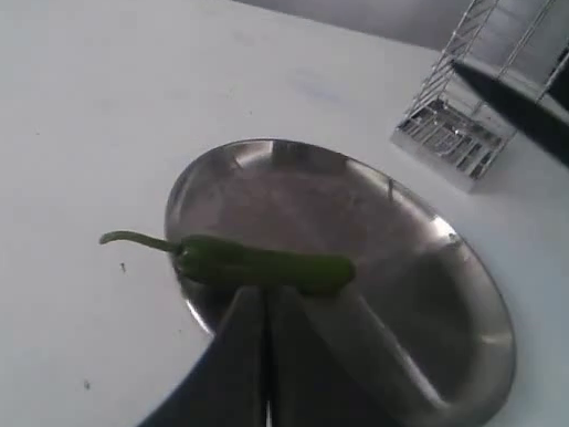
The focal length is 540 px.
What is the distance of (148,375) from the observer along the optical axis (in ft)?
0.893

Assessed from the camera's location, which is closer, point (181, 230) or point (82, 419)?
point (82, 419)

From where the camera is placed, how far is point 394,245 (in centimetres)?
43.9

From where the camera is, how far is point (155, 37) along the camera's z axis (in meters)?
0.599

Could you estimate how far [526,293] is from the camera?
0.464 metres

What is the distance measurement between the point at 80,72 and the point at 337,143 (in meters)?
0.254

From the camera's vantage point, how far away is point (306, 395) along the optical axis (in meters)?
0.077

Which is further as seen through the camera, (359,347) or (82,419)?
(359,347)

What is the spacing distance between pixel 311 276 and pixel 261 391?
0.266m

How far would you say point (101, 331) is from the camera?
278 mm

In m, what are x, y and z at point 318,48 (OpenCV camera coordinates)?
(0.049, -0.236, 0.768)

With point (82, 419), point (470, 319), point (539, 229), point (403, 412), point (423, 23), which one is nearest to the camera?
point (82, 419)

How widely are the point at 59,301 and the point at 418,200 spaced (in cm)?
30.8

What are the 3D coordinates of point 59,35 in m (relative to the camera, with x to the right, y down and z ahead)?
(-0.220, -0.173, 0.515)

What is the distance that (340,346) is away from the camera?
335mm

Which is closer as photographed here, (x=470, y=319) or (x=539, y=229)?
(x=470, y=319)

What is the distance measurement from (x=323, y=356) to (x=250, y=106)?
47.8cm

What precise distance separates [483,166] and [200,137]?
314 mm

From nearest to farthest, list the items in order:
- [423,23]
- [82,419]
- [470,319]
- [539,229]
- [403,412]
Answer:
1. [82,419]
2. [403,412]
3. [470,319]
4. [539,229]
5. [423,23]

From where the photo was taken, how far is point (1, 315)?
0.263 meters

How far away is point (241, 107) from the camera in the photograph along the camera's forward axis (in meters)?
0.537

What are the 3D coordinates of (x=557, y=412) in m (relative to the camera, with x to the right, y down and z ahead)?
(0.175, 0.127, 0.370)

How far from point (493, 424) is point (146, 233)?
23.9 centimetres
